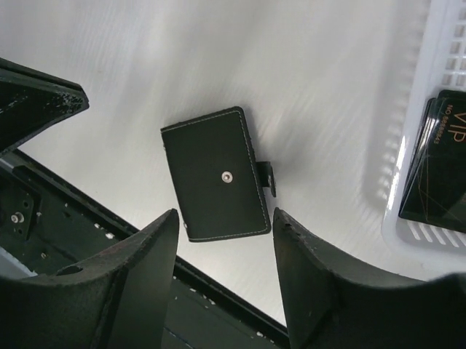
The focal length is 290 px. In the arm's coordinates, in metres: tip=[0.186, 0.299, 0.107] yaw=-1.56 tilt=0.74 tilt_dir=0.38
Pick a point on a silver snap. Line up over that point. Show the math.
Silver snap: pixel (227, 177)
Going straight down, the gripper lands at: (259, 184)
Gap right in the image ≈ -0.025 m
Gap up in the image ≈ 0.004 m
Image right, in the arm's axes = (cos(yaw), sin(yaw)) = (cos(-1.56), sin(-1.56)) = (0.011, -1.000)
Image up, in the arm's axes = (-sin(yaw), cos(yaw)) = (1.000, 0.011)
Move = gap right × image right + gap up × image up = -0.025 × (0.011, -1.000) + 0.004 × (1.000, 0.011) = (0.004, 0.025) m
Target = tip + move = (0.186, 0.299) + (0.004, 0.025) = (0.190, 0.324) m
Distance to move = √(0.004² + 0.025²) = 0.025 m
Lined up before moving (within 0.02 m)? 0.025 ≥ 0.02, so no
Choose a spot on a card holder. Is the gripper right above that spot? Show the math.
Card holder: pixel (211, 158)
Going straight down, the gripper lands at: (259, 184)
Gap right in the image ≈ -0.039 m
Gap up in the image ≈ 0.019 m
Image right, in the arm's axes = (cos(yaw), sin(yaw)) = (cos(-1.56), sin(-1.56)) = (0.011, -1.000)
Image up, in the arm's axes = (-sin(yaw), cos(yaw)) = (1.000, 0.011)
Move = gap right × image right + gap up × image up = -0.039 × (0.011, -1.000) + 0.019 × (1.000, 0.011) = (0.019, 0.039) m
Target = tip + move = (0.186, 0.299) + (0.019, 0.039) = (0.205, 0.338) m
Distance to move = √(0.019² + 0.039²) = 0.043 m
Lined up (within 0.02 m)? 0.043 ≥ 0.02, so no
